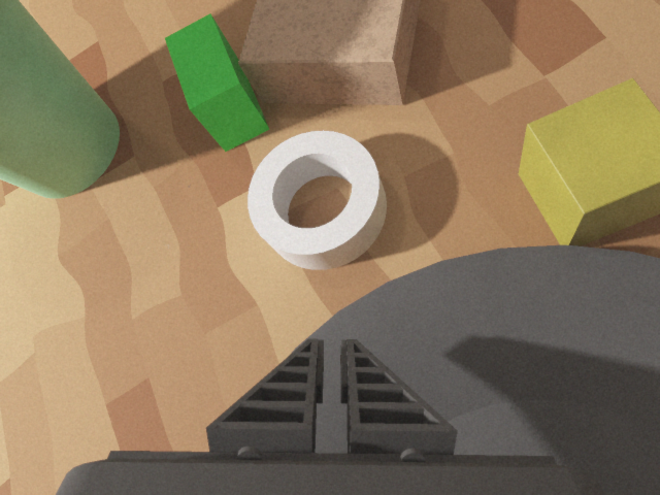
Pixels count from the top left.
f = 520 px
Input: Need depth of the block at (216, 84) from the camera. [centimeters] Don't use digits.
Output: Twenty-one centimetres.
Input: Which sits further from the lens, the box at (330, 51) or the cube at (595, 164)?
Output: The box.
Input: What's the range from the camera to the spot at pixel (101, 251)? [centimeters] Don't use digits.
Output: Twenty-four centimetres.
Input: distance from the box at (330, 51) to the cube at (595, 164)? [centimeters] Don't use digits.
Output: Eleven centimetres.
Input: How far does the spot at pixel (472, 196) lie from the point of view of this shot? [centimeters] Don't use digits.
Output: Twenty centimetres.
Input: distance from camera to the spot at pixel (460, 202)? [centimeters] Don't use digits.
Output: Twenty centimetres.
